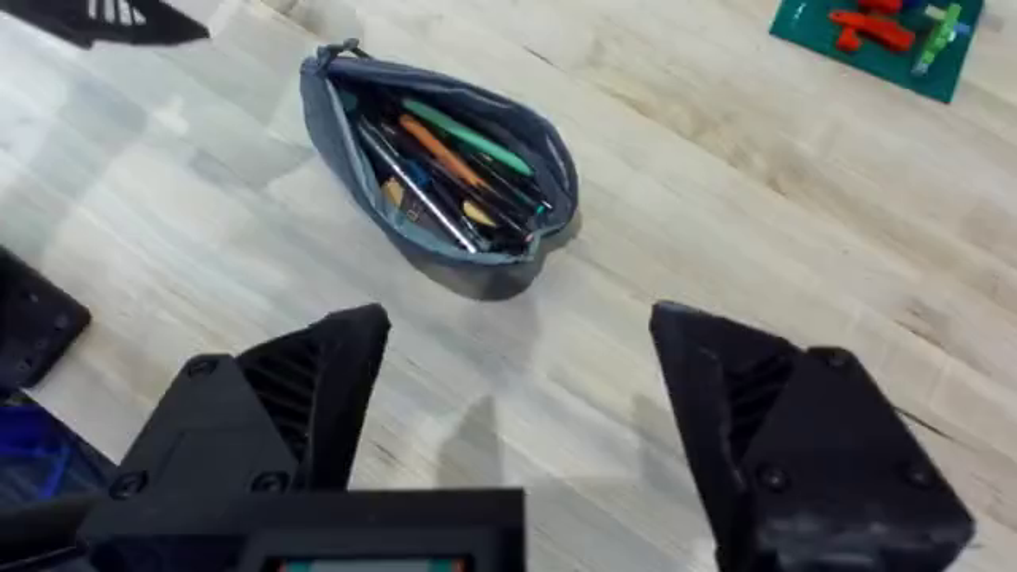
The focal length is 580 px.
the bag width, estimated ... 11.4 cm
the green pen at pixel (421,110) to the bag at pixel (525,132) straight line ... 8.6 cm
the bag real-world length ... 22.1 cm
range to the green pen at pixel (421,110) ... 43.3 cm
